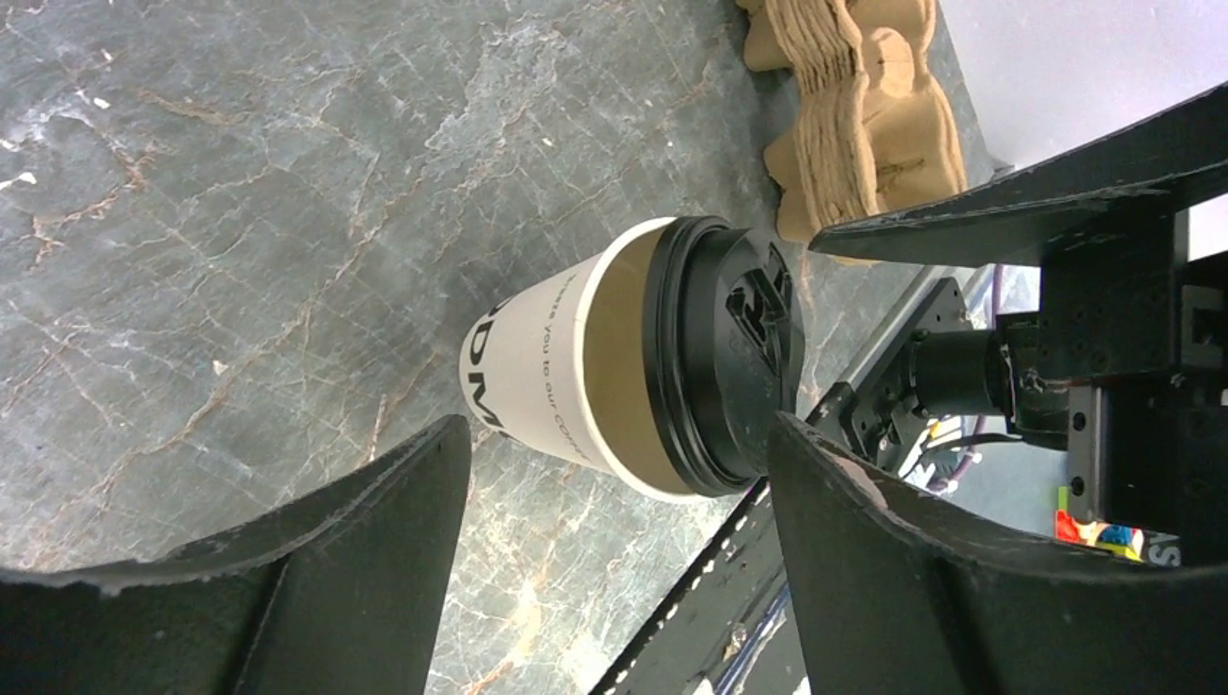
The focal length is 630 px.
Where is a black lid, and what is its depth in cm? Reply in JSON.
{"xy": [723, 312], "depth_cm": 17.8}
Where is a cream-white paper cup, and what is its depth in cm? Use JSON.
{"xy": [552, 348], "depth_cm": 18.1}
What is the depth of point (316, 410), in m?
0.230
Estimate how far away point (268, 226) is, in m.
0.223
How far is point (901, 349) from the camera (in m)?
0.466
